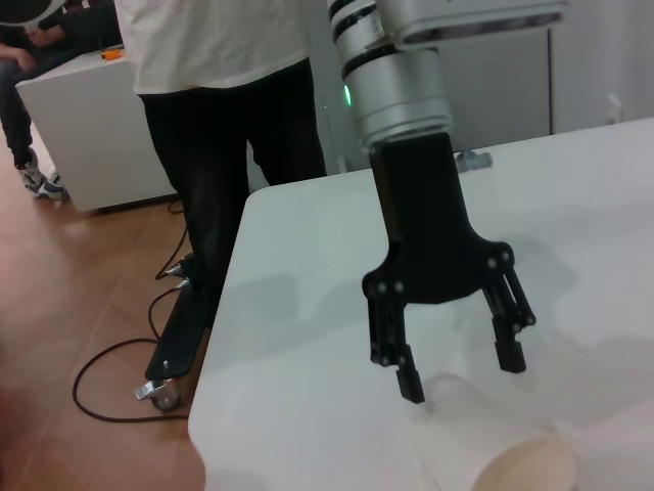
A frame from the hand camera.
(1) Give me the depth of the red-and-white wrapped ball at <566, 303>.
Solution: not in frame
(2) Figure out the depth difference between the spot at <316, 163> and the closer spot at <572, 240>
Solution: 0.88 meters
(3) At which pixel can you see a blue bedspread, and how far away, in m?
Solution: blue bedspread not visible
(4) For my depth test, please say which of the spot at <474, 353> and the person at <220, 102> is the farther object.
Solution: the person at <220, 102>
